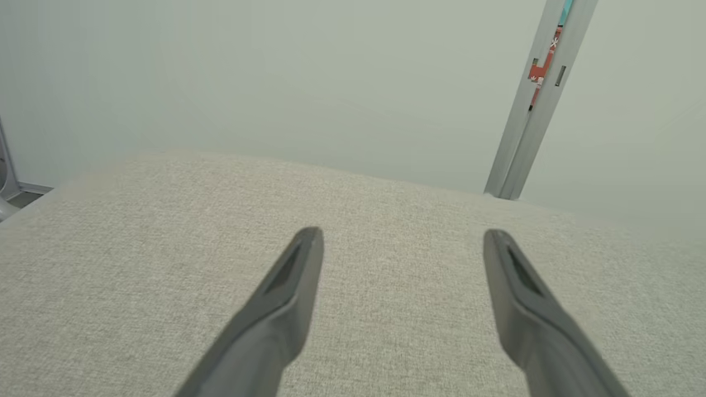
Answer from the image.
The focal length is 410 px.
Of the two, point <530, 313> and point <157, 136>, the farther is point <157, 136>.
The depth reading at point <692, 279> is 36.1 cm.
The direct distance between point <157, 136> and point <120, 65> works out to 13.7 cm.
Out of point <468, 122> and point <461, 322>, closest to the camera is point <461, 322>.
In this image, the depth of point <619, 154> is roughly 73.0 cm.
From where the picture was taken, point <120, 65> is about 76.7 cm away.
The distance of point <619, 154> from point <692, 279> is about 44.0 cm.
